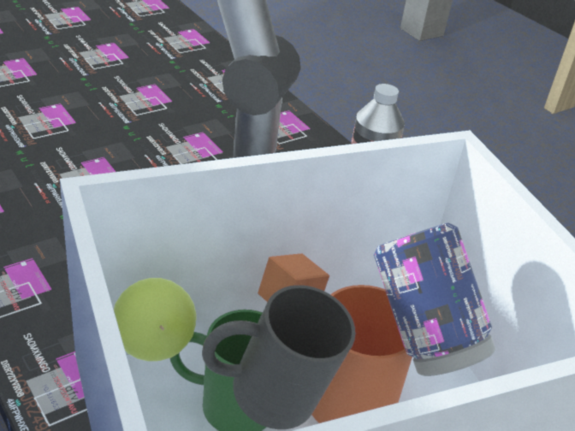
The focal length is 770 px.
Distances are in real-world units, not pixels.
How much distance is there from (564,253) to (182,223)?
335mm

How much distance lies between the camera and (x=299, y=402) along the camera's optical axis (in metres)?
0.600

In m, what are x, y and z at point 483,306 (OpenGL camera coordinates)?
(0.164, -0.076, -0.641)

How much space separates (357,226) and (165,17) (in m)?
0.782

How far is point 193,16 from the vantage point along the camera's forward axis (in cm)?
142.9

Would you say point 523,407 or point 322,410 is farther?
point 322,410

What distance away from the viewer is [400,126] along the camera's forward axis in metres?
0.994

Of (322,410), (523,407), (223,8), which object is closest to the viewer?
(523,407)

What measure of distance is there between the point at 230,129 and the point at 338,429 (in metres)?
0.723

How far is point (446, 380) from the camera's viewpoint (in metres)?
0.802

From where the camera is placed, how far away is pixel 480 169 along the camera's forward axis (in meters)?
0.750

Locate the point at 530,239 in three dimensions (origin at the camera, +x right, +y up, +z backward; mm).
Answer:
(219, -22, -691)

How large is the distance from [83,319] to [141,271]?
0.355 feet

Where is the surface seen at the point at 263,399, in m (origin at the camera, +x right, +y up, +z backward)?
(-0.018, -0.144, -0.604)

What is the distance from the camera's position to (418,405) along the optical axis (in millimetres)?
497

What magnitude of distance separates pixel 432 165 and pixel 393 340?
17.9cm

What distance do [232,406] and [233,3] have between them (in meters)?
0.431

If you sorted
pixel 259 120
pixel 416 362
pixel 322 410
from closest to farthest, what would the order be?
pixel 416 362
pixel 322 410
pixel 259 120

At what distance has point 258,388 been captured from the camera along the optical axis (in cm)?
60.2

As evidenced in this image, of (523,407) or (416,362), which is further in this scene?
(416,362)

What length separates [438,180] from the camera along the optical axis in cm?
78.9

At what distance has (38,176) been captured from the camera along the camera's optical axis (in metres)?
1.003
